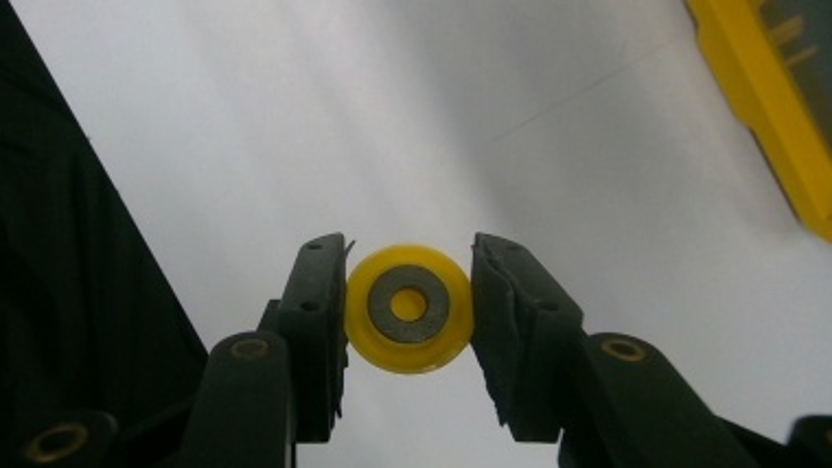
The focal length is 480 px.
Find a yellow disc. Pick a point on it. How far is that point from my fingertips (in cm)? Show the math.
Where the fingertips would meet: at (409, 289), depth ≈ 11.2 cm
Yellow disc: at (428, 311), depth ≈ 8.8 cm
Forward = object depth − fingertip depth = 8.8 − 11.2 = -2.4 cm
Right of the fingertips ≈ 0.2 cm
Down from the fingertips ≈ 0.3 cm
Distance = √(forward² + right² + down²) = √((-2.4)² + 0.2² + 0.3²) = 2.4 cm
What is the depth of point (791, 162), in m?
0.24
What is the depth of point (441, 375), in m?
0.29
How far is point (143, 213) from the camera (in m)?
0.29
